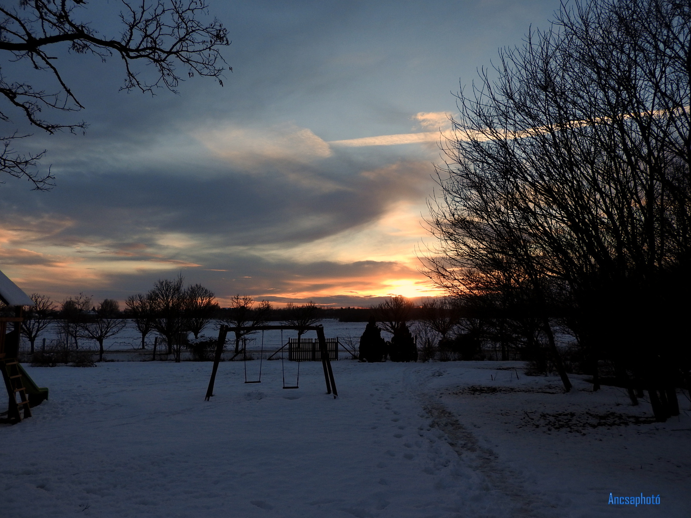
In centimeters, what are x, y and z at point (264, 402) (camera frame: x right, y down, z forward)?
(-214, 383, 1104)

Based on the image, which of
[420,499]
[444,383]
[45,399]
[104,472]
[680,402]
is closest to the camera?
[420,499]

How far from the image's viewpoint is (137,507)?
4625 millimetres

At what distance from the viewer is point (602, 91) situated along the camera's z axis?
6.58 metres

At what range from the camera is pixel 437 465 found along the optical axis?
5926mm

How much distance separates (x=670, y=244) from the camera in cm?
617

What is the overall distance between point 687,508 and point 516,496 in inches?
65.0

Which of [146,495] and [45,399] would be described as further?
[45,399]

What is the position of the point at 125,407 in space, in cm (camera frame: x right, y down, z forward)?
(-564, 380, 1062)

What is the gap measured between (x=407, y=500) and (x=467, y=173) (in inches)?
254

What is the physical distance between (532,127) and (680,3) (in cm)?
248

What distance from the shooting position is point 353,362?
2445cm

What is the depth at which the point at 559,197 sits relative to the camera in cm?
707

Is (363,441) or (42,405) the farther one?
(42,405)

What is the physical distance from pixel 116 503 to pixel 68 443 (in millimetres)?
3219

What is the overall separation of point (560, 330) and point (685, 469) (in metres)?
4.51

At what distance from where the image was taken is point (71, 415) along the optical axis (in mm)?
9906

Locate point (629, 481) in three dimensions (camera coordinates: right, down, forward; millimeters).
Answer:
(3490, 2735, 5105)

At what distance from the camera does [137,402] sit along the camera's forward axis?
11.1 meters

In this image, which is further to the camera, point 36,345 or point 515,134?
point 36,345

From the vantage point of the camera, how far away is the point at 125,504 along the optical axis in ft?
15.4

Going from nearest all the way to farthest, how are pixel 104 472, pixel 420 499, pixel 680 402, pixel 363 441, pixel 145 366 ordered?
pixel 420 499 < pixel 104 472 < pixel 363 441 < pixel 680 402 < pixel 145 366

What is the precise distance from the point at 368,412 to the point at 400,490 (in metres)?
4.90
